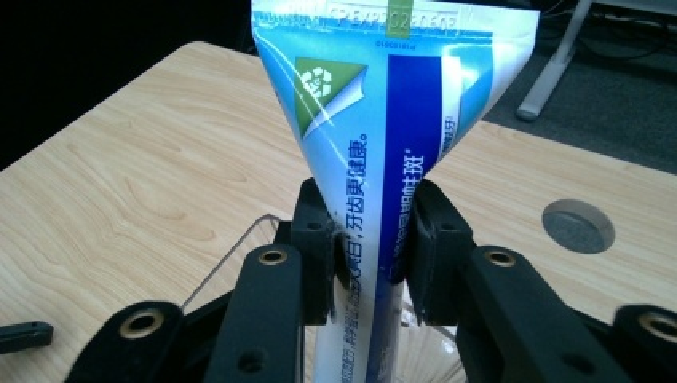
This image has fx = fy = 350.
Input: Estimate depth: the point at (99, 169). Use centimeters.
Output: 37.5 cm
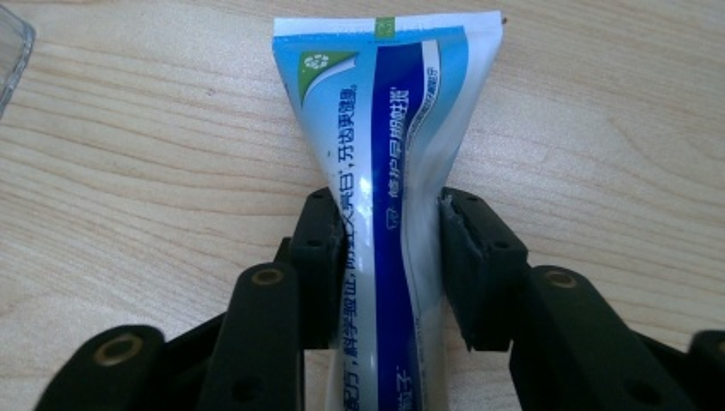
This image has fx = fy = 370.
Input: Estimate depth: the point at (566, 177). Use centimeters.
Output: 11.4 cm
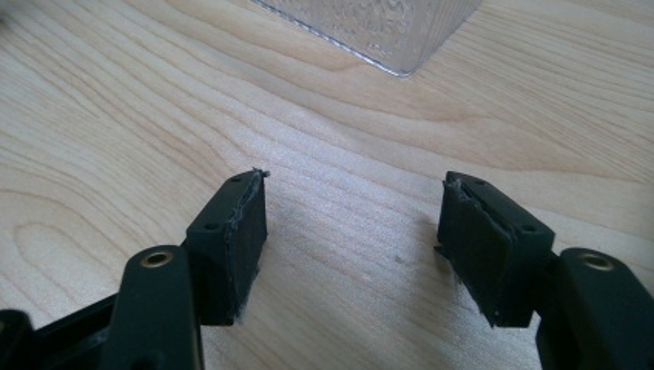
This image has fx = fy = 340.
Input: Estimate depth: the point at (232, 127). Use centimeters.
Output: 12.9 cm
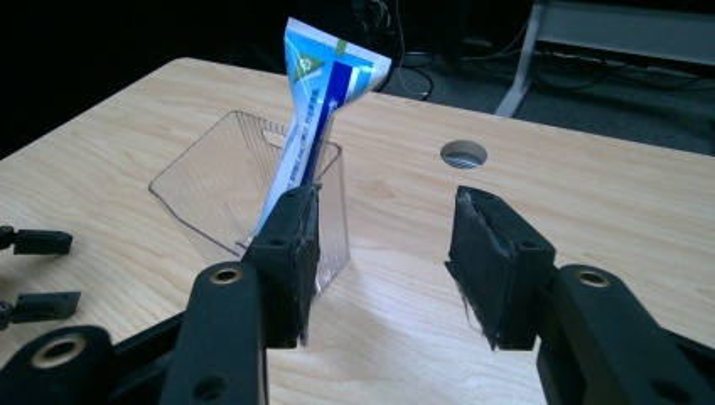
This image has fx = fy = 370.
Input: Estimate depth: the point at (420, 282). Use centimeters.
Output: 29.7 cm
